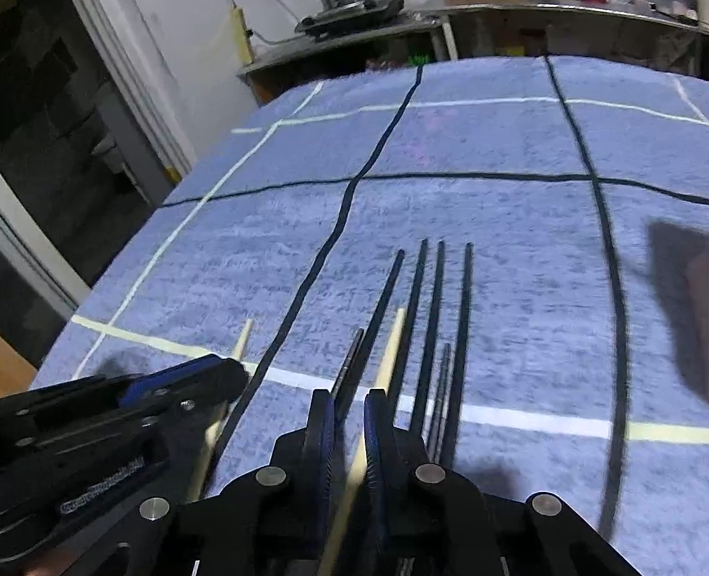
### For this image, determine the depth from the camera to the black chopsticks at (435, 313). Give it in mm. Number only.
170

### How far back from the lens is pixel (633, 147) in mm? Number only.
210

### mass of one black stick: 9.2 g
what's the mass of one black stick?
9.2 g

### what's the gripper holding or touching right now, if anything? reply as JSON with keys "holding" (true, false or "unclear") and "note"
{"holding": "unclear", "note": "thin sticks are right by the jaws, but a firm grip can't be confirmed from this view"}

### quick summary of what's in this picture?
A black gripper is over a blue cloth marked with black and pale lines, with several thin black sticks and a couple of light-coloured ones near its jaws.

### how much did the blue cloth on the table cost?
can't tell from a photo

